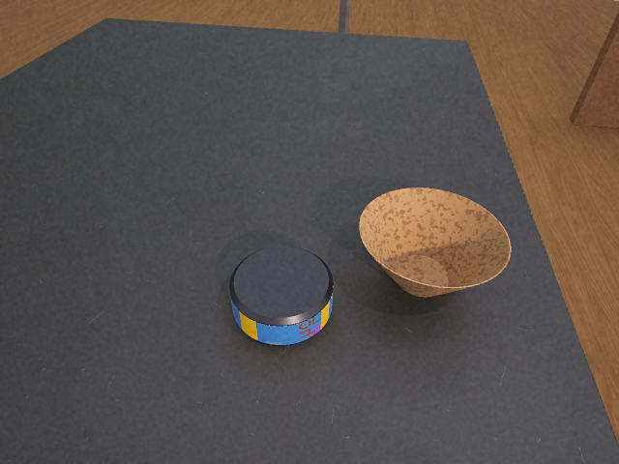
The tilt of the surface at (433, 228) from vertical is 34°.
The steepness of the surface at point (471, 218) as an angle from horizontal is 57°.
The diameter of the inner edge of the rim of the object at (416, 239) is 0.12 m.
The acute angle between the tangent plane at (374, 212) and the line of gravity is 33°.
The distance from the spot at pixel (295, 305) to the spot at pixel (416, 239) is 0.15 m.
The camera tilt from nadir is 48°.
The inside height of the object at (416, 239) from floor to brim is 0.05 m.
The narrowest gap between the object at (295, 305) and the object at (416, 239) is 0.04 m.
